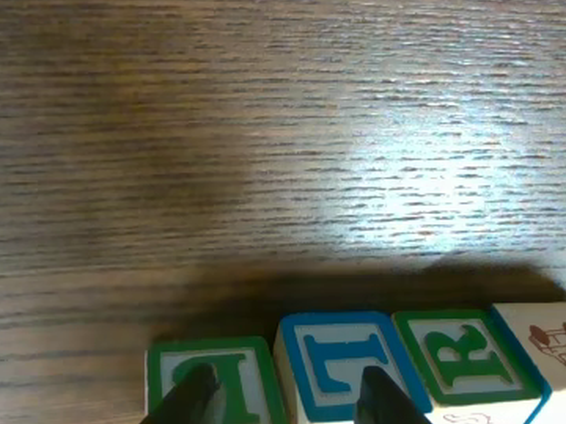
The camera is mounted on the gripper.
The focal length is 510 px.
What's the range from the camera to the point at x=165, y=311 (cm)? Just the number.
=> 11.8
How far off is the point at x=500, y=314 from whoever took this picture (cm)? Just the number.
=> 13.6
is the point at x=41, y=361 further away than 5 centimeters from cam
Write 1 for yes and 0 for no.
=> 1
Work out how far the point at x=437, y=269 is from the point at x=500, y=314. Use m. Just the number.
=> 0.024
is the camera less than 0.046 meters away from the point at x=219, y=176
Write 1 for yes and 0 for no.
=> 0
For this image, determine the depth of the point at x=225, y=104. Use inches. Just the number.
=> 3.6
